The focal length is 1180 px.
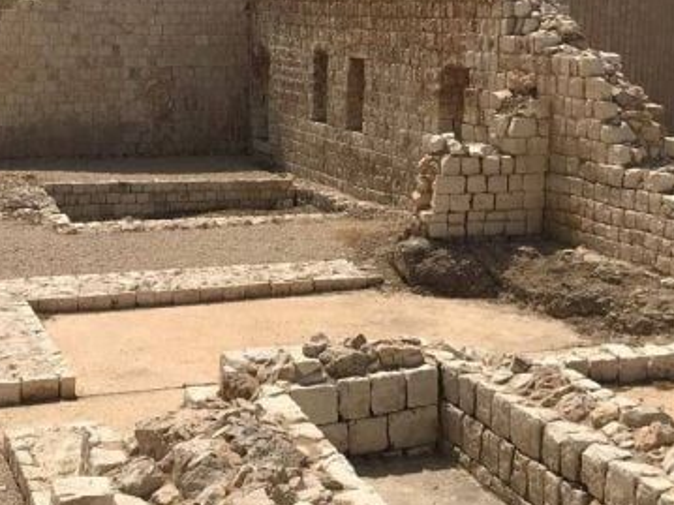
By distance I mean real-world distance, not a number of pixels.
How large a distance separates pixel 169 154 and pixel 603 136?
10.0 m

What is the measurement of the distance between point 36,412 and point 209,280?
3.25 m

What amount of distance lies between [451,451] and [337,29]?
945 centimetres

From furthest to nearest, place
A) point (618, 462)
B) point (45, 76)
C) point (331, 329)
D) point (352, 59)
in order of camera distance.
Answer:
point (45, 76)
point (352, 59)
point (331, 329)
point (618, 462)

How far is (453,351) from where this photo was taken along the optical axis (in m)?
8.10

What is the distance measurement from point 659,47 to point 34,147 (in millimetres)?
10511

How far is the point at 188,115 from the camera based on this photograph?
64.7ft

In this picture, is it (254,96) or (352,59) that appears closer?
(352,59)

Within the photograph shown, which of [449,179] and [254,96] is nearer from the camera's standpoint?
[449,179]

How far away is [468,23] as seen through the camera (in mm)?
13220

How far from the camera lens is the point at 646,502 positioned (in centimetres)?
600

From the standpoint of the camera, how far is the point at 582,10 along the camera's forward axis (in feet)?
63.6

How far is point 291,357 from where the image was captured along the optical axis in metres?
7.57

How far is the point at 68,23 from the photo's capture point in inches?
736

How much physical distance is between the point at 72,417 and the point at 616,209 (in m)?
5.75

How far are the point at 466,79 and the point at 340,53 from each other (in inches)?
120

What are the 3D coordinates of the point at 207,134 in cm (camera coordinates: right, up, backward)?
(-219, 200, -1989)

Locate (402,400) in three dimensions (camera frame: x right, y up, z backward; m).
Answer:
(0.42, -0.94, -7.72)

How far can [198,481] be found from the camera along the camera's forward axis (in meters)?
5.26

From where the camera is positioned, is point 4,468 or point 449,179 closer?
point 4,468

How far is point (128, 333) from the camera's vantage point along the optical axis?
9.87m

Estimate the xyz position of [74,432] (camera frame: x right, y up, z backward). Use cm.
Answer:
(-158, -108, -720)

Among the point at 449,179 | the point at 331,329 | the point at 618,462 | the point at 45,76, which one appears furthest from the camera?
the point at 45,76
